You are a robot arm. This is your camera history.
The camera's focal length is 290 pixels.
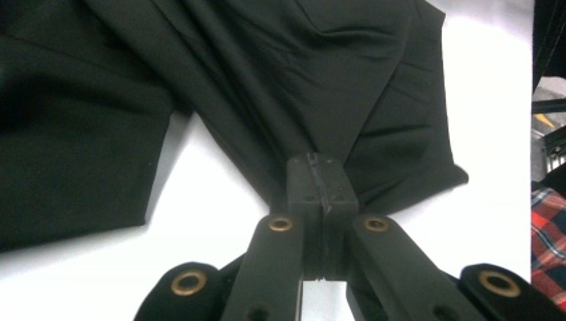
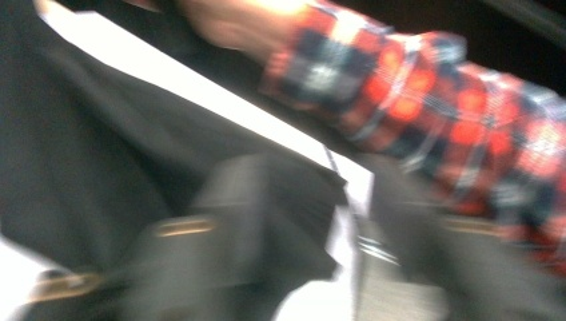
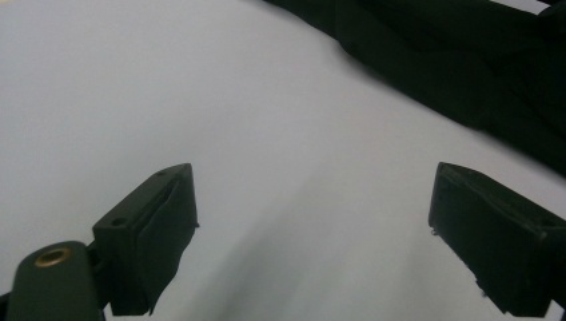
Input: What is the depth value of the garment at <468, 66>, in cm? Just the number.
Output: 24.0
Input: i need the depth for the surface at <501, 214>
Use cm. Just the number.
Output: 6.9
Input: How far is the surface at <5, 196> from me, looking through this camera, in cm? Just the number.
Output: 14.5
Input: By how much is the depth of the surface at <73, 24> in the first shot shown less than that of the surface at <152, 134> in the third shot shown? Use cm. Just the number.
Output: 3.0
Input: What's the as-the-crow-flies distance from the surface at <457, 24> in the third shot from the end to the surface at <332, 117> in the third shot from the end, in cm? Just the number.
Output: 14.9
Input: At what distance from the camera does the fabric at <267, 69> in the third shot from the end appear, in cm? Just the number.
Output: 16.7
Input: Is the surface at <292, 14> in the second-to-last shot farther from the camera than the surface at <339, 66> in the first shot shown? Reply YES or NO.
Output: YES
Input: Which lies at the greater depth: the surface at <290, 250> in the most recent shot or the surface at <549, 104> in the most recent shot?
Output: surface at <549, 104> in the most recent shot
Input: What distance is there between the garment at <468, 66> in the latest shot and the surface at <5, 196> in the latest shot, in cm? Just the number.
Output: 32.4
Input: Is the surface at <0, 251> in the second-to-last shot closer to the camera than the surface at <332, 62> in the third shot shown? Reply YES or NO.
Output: YES
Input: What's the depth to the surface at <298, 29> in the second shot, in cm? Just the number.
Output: 21.4
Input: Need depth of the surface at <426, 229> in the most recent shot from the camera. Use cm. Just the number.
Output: 16.1
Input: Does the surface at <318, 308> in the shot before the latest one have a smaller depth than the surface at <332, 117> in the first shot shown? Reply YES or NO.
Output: NO
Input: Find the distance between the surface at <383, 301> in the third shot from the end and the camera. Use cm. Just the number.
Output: 5.6
